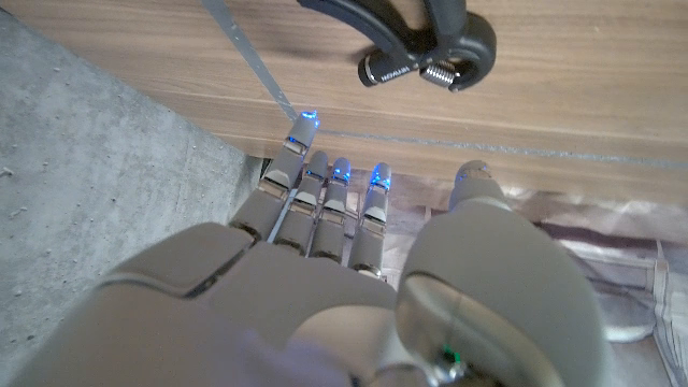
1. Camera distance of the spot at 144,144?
Roughly 15.0 inches from the viewpoint.
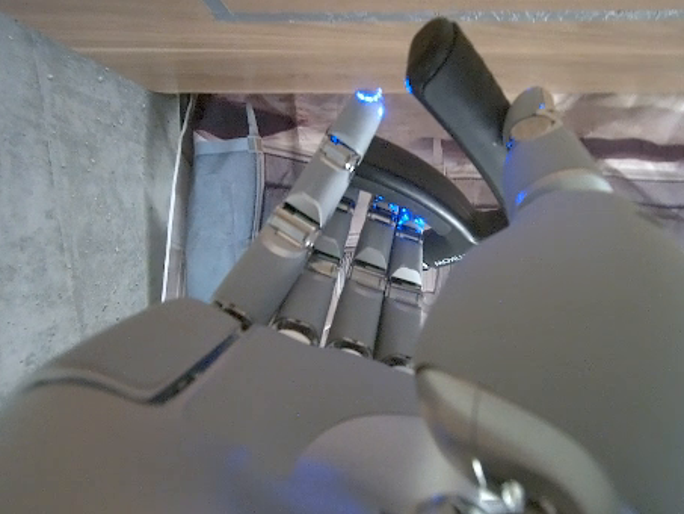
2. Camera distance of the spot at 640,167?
Roughly 22.9 inches from the viewpoint.
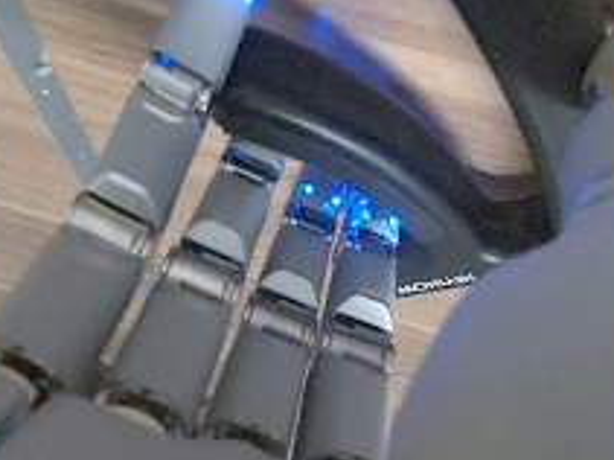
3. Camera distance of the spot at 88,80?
Roughly 8.5 inches from the viewpoint.
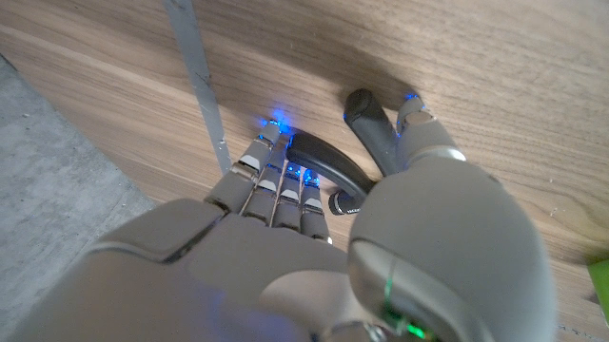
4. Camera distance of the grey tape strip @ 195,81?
Roughly 6.6 inches from the viewpoint.
